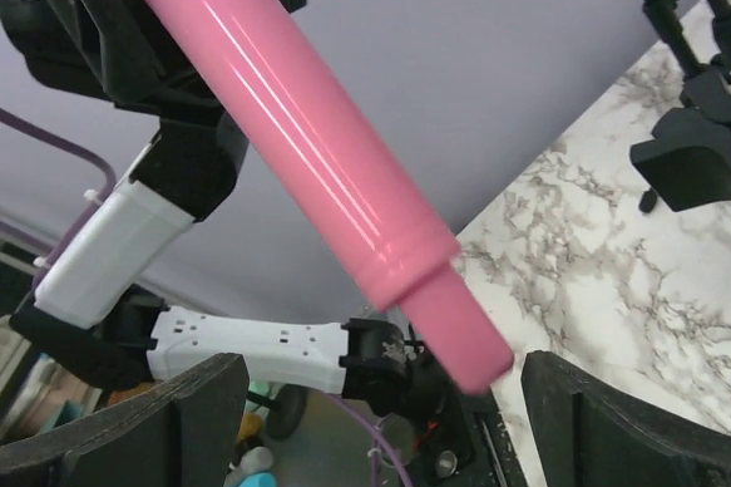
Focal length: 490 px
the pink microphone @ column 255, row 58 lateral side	Left.
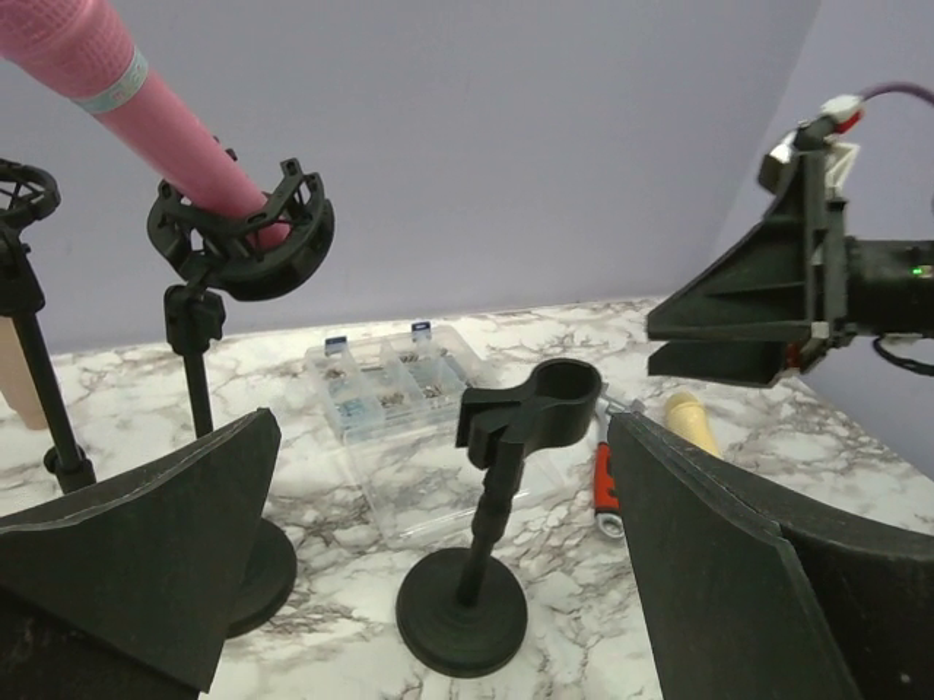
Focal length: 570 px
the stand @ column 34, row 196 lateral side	Left.
